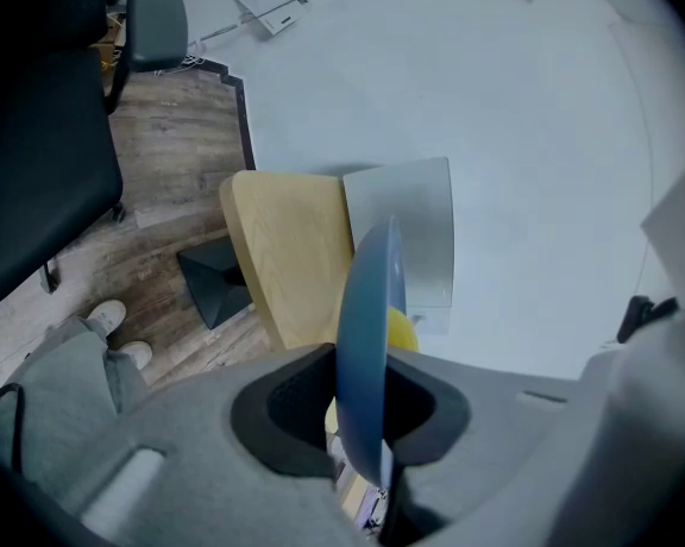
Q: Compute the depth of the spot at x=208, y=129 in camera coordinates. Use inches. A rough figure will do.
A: 24 inches
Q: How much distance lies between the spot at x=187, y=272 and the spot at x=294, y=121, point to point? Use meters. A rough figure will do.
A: 0.84 meters
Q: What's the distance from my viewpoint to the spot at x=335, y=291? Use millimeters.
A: 402 millimeters
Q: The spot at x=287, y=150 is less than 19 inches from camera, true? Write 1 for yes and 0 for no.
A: 0
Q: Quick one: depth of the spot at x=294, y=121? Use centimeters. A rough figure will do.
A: 66 centimeters
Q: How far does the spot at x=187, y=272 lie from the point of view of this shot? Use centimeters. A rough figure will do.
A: 66 centimeters
